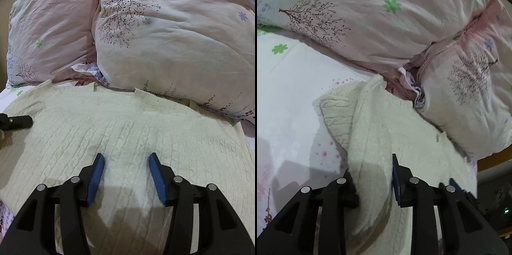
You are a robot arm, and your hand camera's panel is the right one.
I want to know how far the spot at 345,63 is from the camera.
Options: 34.2 cm | 16.7 cm | 8.1 cm
16.7 cm
Say the depth of the spot at 387,89.
Options: 21.8 cm | 7.3 cm | 4.2 cm | 12.6 cm
21.8 cm
What's the depth to the spot at 444,192?
Options: 6.6 cm | 3.6 cm | 12.2 cm | 22.5 cm
6.6 cm
What's the depth to the spot at 380,164?
Options: 1.9 cm | 5.6 cm | 9.6 cm | 3.2 cm
9.6 cm
Determine whether the spot at 468,68 is positioned farther from the camera than the spot at 293,164.
Options: No | Yes
Yes
How far is the spot at 283,71 from me, looking through this camera?
Options: 4.2 cm | 9.5 cm | 2.8 cm | 6.4 cm
9.5 cm
